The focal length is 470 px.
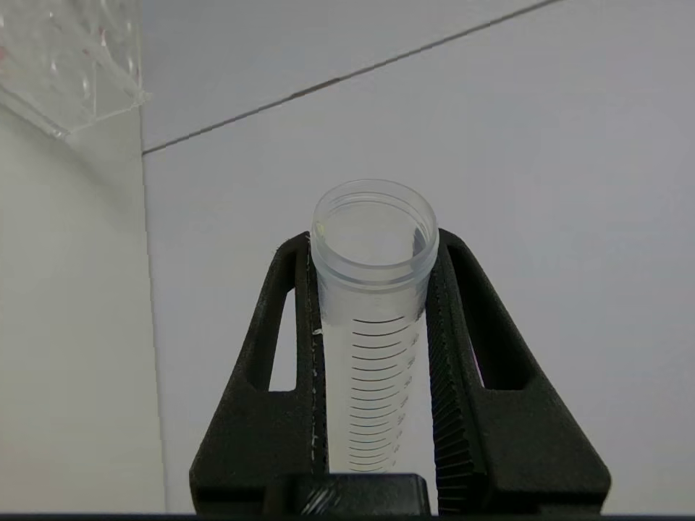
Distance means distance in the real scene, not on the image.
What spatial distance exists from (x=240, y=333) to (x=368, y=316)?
8.94 inches

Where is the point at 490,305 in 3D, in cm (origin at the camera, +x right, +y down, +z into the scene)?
(4.0, 1.3, 13.4)

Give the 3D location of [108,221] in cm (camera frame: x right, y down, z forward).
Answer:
(-18.8, -3.1, 36.4)

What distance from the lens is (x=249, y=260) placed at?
0.37 m

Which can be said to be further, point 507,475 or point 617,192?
point 617,192

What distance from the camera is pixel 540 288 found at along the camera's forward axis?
0.31 metres

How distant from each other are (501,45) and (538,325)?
0.690 feet

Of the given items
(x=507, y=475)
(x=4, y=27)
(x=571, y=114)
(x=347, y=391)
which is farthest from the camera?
(x=571, y=114)

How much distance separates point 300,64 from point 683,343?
1.150 ft

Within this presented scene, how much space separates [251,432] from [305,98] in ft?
1.15

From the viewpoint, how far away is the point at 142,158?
436mm

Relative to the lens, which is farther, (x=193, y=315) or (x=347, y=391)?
(x=193, y=315)

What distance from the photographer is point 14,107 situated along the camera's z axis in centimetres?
29.7

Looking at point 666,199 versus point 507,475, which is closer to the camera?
point 507,475

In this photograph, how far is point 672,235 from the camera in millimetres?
299

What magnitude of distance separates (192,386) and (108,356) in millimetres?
66

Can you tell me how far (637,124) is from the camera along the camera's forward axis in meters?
0.32

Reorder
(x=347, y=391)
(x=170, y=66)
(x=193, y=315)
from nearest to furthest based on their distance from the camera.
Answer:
1. (x=347, y=391)
2. (x=193, y=315)
3. (x=170, y=66)

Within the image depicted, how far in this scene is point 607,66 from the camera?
13.11 inches

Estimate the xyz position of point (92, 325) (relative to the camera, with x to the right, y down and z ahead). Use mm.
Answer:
(-174, 45, 313)

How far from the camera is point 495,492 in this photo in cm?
8.7

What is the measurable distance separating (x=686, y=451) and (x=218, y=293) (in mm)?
322

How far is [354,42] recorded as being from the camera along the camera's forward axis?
40.2 cm
